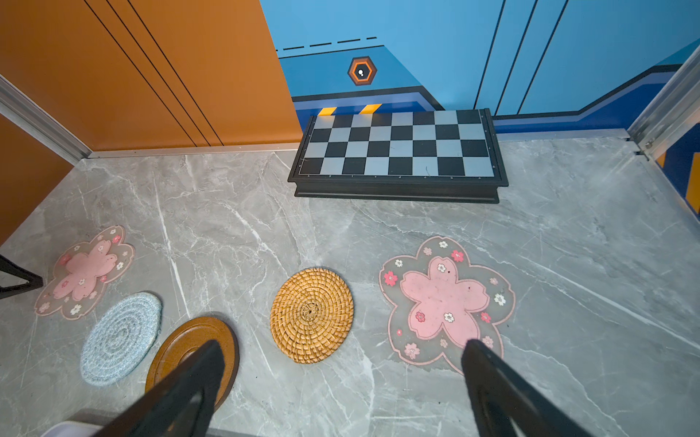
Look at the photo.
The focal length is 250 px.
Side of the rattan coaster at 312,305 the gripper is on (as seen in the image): right
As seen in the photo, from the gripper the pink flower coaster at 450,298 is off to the right.
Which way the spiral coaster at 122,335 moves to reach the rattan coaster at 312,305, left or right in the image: right.
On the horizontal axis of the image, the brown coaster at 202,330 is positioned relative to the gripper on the left.
